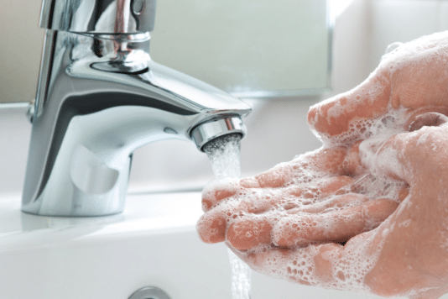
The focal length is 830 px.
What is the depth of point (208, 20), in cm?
52.5
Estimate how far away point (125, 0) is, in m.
0.377
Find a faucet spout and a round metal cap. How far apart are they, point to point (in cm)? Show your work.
Faucet spout: at (111, 120), depth ≈ 41.0 cm
Round metal cap: at (216, 129), depth ≈ 38.9 cm
Difference in the image plane ≈ 5.5 cm
Depth difference = 41.0 - 38.9 = 2.1 cm
Total distance = √(difference in the image plane² + depth difference²) = √(5.5² + 2.1²) = 5.9 cm
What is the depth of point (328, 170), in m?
0.396
